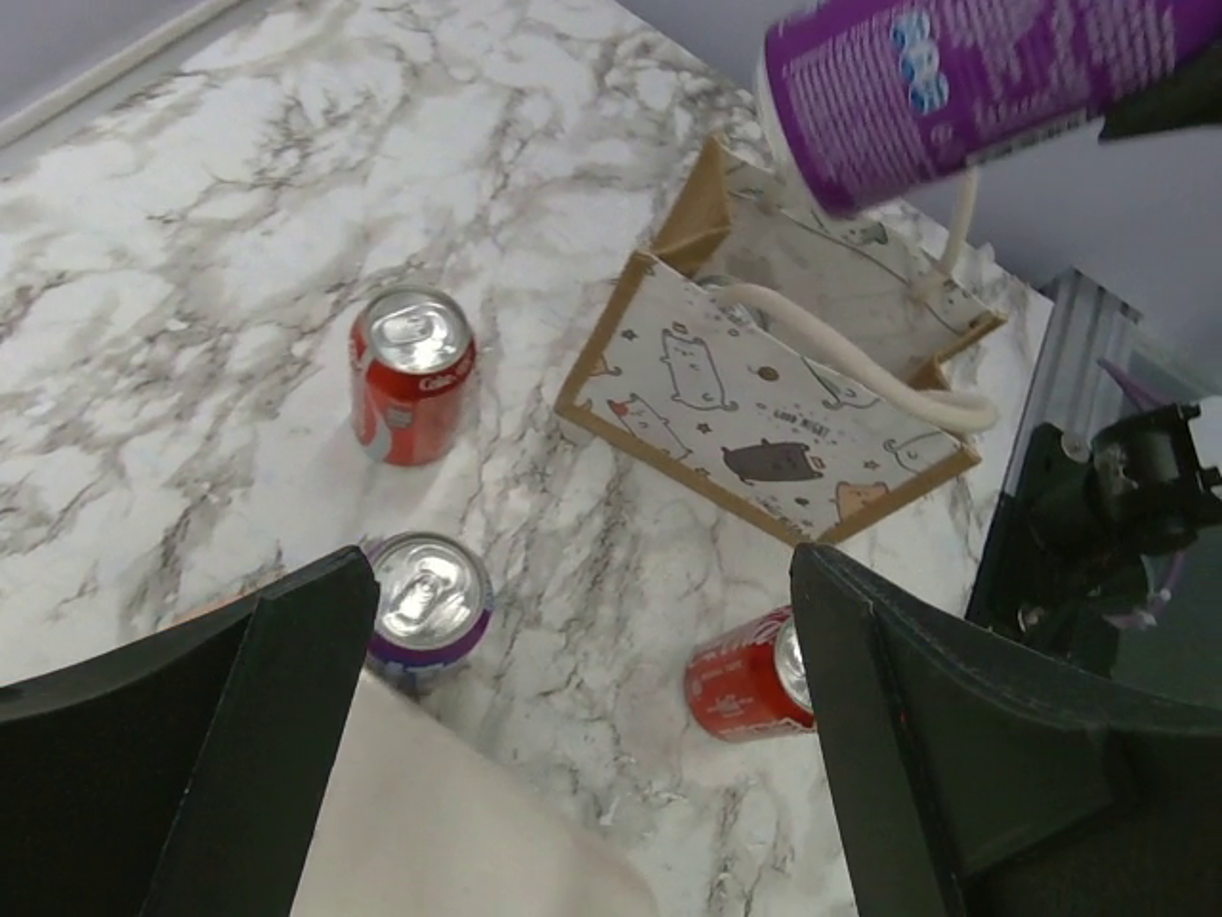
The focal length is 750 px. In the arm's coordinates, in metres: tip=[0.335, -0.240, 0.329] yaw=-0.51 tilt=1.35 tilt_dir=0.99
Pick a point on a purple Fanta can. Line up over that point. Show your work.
Purple Fanta can: pixel (884, 94)
Where the gripper would land: (449, 742)
Error right in the picture ≈ 0.075 m
Error up in the picture ≈ 0.128 m
Picture right, in the arm's axes = (cos(yaw), sin(yaw)) = (cos(-0.51), sin(-0.51)) = (0.873, -0.488)
Picture up, in the arm's axes = (-sin(yaw), cos(yaw)) = (0.488, 0.873)
Move = error right · picture right + error up · picture up = 0.075 · (0.873, -0.488) + 0.128 · (0.488, 0.873) = (0.128, 0.075) m
New position = tip + move = (0.335, -0.240) + (0.128, 0.075) = (0.463, -0.165) m
Distance to move = √(0.128² + 0.075²) = 0.148 m
Lined up to begin with (within 0.02 m)? 0.148 ≥ 0.02, so no
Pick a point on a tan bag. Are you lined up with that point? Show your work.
Tan bag: pixel (707, 390)
Where the gripper would land: (449, 742)
Error right in the picture ≈ 0.129 m
Error up in the picture ≈ 0.195 m
Picture right, in the arm's axes = (cos(yaw), sin(yaw)) = (cos(-0.51), sin(-0.51)) = (0.873, -0.488)
Picture up, in the arm's axes = (-sin(yaw), cos(yaw)) = (0.488, 0.873)
Move = error right · picture right + error up · picture up = 0.129 · (0.873, -0.488) + 0.195 · (0.488, 0.873) = (0.208, 0.107) m
New position = tip + move = (0.335, -0.240) + (0.208, 0.107) = (0.543, -0.133) m
Distance to move = √(0.208² + 0.107²) = 0.234 m
Lined up (within 0.02 m)? 0.234 ≥ 0.02, so no
